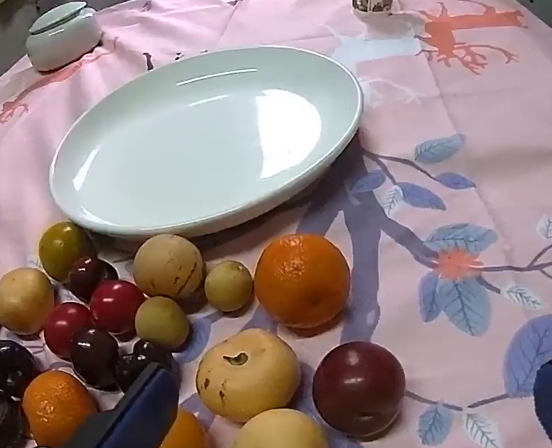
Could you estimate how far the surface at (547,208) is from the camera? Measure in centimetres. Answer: Roughly 23.2 cm from the viewpoint.
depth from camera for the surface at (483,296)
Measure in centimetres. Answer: That's 20.0 cm.
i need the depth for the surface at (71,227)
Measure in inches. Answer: 10.2 in from the camera.
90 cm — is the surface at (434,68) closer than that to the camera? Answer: Yep.
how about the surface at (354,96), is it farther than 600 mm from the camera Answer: Nope.
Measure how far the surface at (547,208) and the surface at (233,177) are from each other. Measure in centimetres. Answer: Best guess: 21.4 cm.
